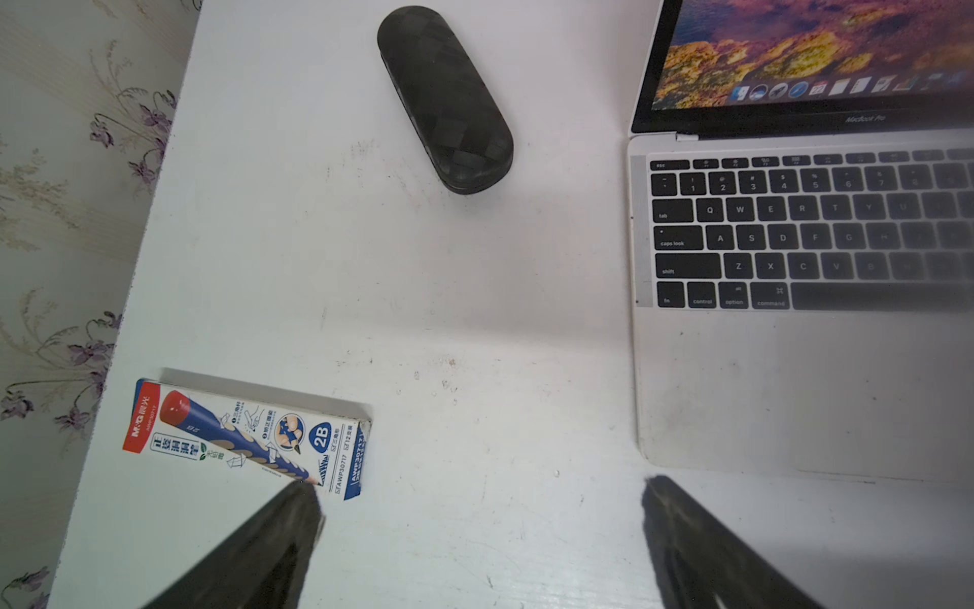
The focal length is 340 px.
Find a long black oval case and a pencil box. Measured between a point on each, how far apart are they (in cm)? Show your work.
Long black oval case: pixel (444, 98), depth ≈ 25.0 cm
Pencil box: pixel (248, 437), depth ≈ 24.0 cm
Gap in the image plane ≈ 26.6 cm
Depth gap = 25.0 − 24.0 = 1.0 cm
Straight-line distance = √(gap in the image plane² + depth gap²) = √(26.6² + 1.0²) = 26.6 cm
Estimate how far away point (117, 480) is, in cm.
26.7
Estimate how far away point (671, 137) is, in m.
0.248
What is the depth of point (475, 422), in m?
0.237
